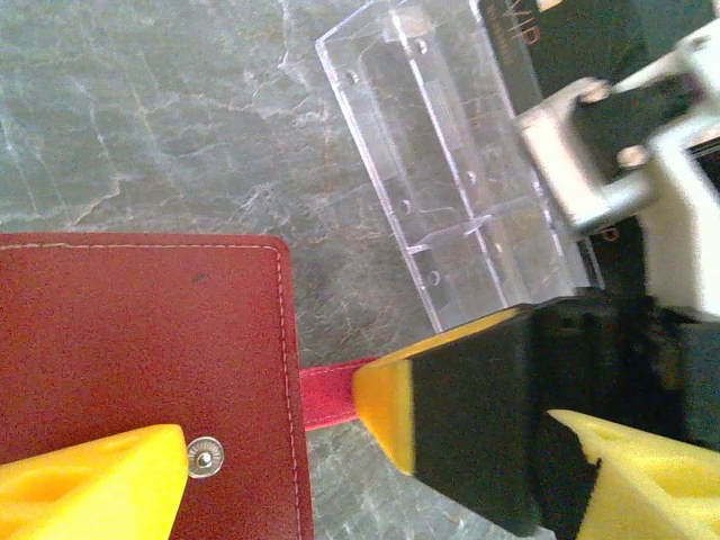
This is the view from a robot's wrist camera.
whether the spot at (138, 43) is farther from the viewer than the snap at (204, 456)
(Y/N)
Answer:
Y
Length of the straight line joining the snap at (204, 456) and the spot at (536, 257)?
Answer:
7.1 inches
Estimate the real-world distance between the wallet at (136, 339) and the spot at (587, 426).
Answer:
3.6 inches
How far away does the spot at (341, 205) sit from the point where this was shot?
Answer:
7.2 inches
